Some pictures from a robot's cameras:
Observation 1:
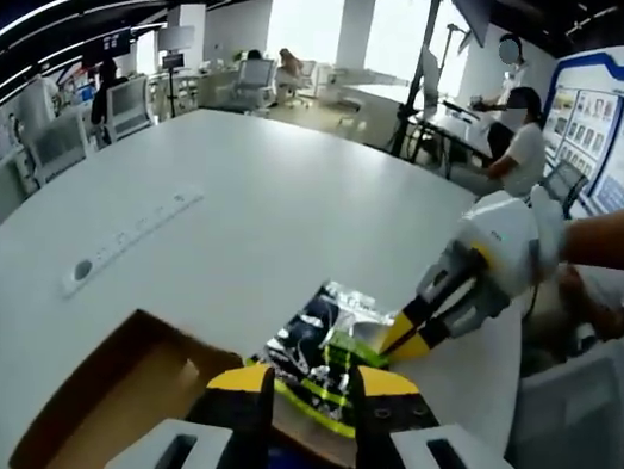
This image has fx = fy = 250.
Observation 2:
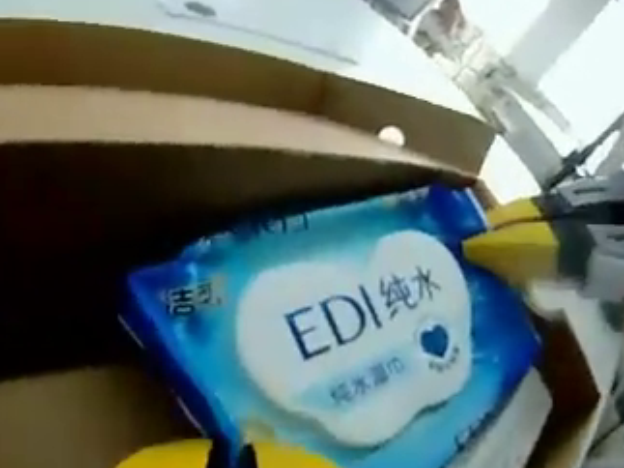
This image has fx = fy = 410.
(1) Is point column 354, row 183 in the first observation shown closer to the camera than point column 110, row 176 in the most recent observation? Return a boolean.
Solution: false
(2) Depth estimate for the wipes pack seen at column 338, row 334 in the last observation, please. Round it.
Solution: ~14 cm
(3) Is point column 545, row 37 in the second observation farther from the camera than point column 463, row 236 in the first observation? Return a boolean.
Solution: true
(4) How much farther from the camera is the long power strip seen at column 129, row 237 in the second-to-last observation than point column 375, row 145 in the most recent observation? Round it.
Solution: 11 cm
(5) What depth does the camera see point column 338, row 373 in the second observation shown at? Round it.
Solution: ~13 cm
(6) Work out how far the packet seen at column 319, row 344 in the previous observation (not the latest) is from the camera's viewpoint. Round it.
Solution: ~24 cm
